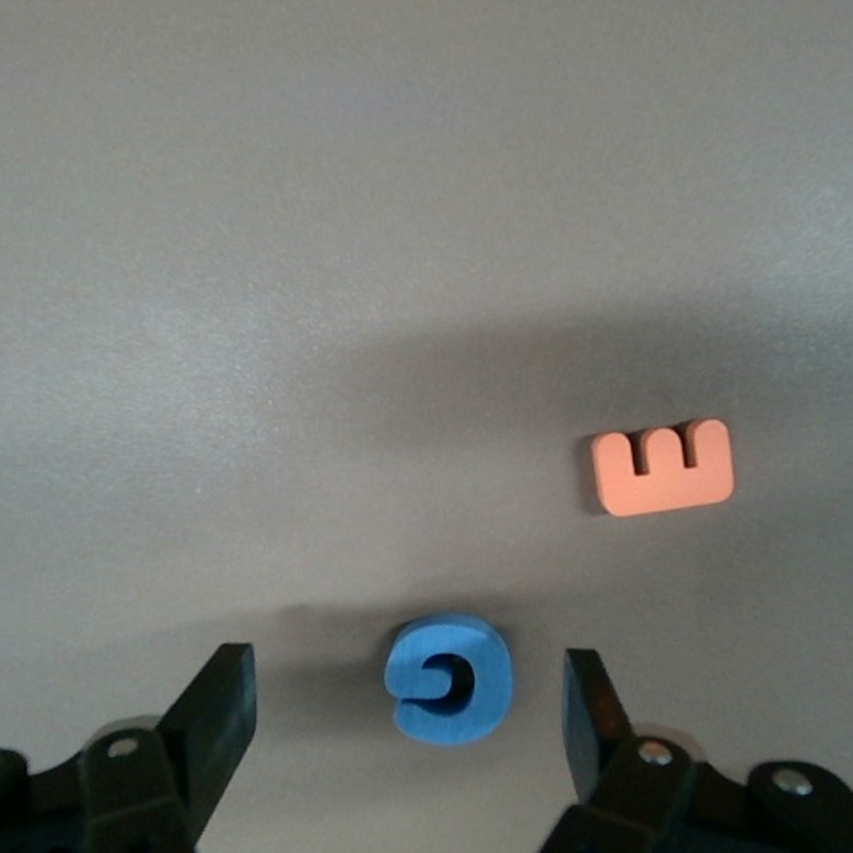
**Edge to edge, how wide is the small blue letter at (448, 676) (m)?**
about 0.032 meters

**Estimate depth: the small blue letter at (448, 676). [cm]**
about 17.2 centimeters

